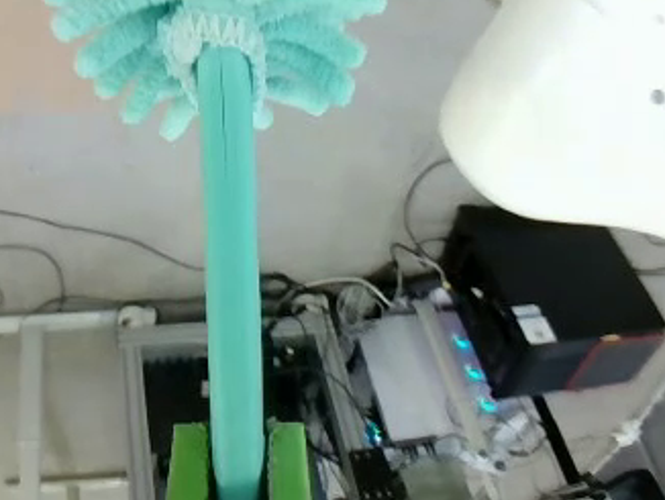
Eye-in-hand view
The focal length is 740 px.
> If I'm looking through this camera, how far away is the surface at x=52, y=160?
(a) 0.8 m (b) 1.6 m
(b)
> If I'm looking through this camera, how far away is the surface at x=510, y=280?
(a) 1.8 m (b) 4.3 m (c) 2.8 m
(a)
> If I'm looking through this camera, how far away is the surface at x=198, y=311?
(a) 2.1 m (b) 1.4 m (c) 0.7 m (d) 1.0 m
(a)
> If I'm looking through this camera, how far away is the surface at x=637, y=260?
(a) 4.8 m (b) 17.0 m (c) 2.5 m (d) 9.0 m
(c)
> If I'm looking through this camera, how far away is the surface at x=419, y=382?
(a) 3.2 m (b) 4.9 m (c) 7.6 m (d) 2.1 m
(d)
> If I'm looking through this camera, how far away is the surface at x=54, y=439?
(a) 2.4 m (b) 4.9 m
(a)
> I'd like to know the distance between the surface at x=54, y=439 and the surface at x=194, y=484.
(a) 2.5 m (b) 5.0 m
(a)
